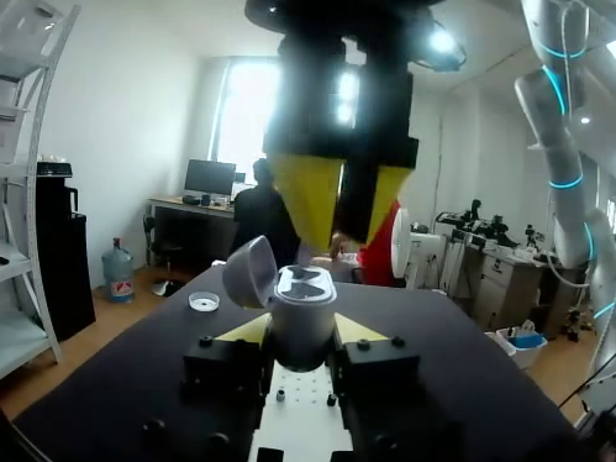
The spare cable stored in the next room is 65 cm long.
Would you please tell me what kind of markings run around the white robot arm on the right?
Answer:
Glowing blue rings
So which is further, the surface at (212, 94) or the surface at (382, 169)? Answer in a sentence.
Answer:
I'd go with the surface at (212, 94).
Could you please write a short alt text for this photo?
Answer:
A gripper holds a small white object with an open lid above a dark table in a bright workshop.
Is the surface at (421, 110) in excess of 1 metre from the lens?
Answer:
Yes.
What's the distance from my viewpoint to the open-lidded earbud case at (301, 314)? Round it. Tell me briefly.
Answer:
Around 0.1 metres.
From this vantage point, how far off is the surface at (108, 303)? Round it. Tell me briefly.
Answer:
1.4 metres from the camera.
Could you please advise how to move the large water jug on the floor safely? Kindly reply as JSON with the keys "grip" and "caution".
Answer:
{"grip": "Hold it firmly with both hands, supporting the base", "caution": "It may be heavy, so keep it upright and lift slowly"}
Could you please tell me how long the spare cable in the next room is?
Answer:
The spare cable in the next room is 65 cm long.
